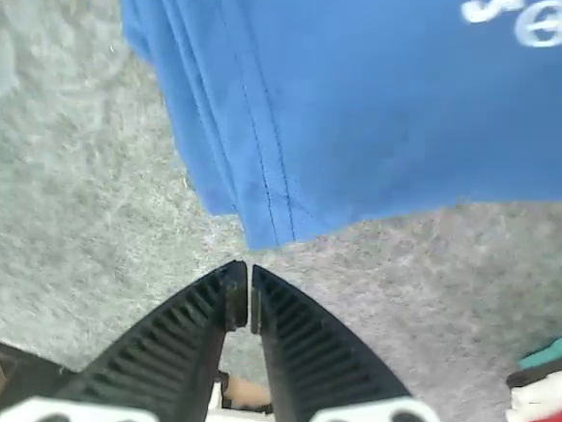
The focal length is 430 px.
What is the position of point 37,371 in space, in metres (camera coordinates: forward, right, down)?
(0.262, -0.146, 0.096)

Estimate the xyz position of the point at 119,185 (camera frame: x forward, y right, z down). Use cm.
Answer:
(19.1, -7.1, -1.1)

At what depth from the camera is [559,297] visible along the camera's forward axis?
221 millimetres

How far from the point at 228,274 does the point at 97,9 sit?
102 mm

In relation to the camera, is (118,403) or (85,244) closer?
(118,403)

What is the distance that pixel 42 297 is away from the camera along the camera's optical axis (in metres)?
0.234

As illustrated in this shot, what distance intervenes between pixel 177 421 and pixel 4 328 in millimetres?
222

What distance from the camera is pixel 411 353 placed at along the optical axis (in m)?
0.249

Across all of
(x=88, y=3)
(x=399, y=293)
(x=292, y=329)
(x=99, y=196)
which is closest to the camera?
(x=292, y=329)

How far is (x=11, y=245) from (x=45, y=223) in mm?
26

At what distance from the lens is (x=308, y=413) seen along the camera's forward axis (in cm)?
8.0

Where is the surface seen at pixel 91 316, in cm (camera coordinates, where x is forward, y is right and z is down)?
(24.1, -10.4, 5.8)

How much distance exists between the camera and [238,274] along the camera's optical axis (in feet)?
0.421

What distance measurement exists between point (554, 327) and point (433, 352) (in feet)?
0.208

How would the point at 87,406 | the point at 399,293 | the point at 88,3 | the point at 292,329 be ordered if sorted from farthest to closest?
1. the point at 399,293
2. the point at 88,3
3. the point at 292,329
4. the point at 87,406

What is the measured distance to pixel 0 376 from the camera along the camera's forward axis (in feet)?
0.871

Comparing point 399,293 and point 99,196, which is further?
point 399,293

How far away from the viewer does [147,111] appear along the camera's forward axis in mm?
170

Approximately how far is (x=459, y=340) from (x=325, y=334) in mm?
169

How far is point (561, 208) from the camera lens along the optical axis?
0.624 feet

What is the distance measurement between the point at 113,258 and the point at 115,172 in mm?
51

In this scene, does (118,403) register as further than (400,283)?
No

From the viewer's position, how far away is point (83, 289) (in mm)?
230
